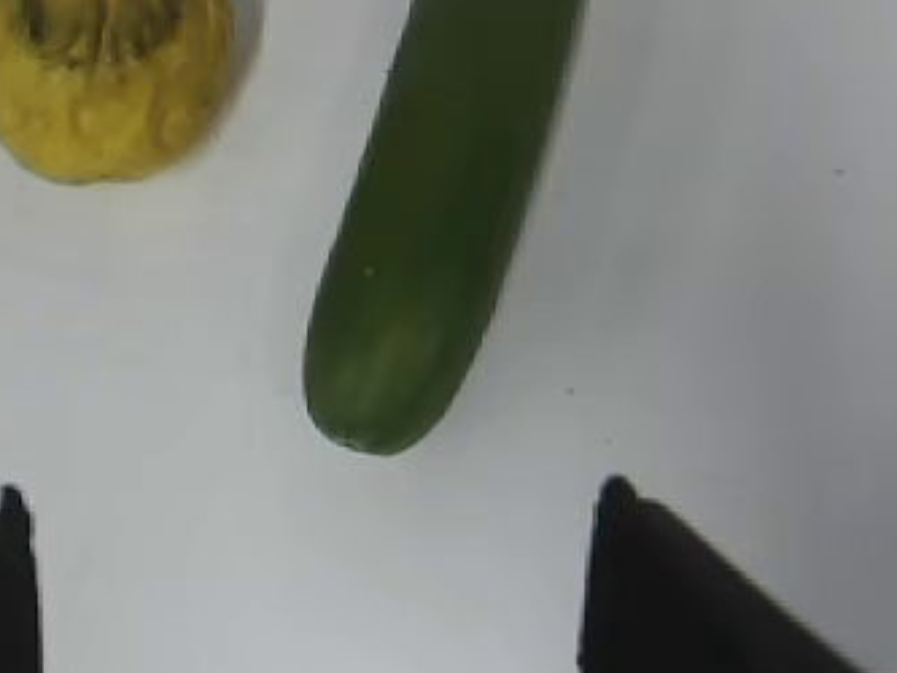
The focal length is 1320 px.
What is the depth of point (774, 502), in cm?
32.7
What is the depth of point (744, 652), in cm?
9.1
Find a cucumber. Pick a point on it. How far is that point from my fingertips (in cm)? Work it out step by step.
Where the fingertips would meet: pixel (308, 591), depth: about 12.1 cm
Cucumber: pixel (432, 222), depth: about 31.9 cm
Ahead = object depth - fingertip depth = 31.9 - 12.1 = 19.8 cm
Right of the fingertips: about 2.8 cm
Down from the fingertips: about -4.8 cm
Total distance = sqrt(ahead^2 + right^2 + down^2) = sqrt(19.8^2 + 2.8^2 + (-4.8)^2) = 20.6 cm
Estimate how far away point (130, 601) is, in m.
0.343
